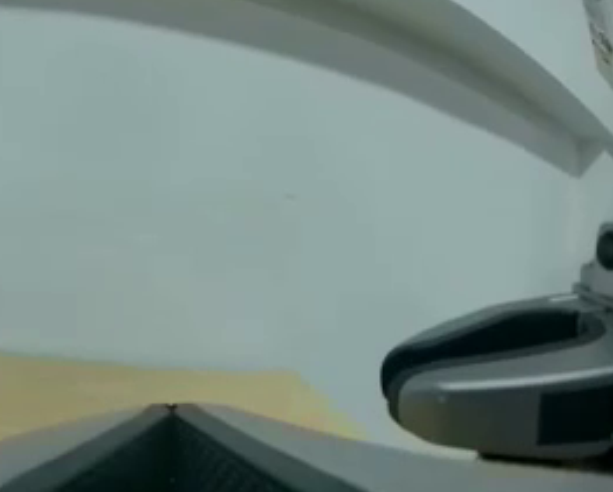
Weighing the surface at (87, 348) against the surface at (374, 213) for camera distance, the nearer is the surface at (87, 348).
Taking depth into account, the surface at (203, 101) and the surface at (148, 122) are 0.102 m apart.
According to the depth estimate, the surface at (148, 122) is 0.489 m from the camera.
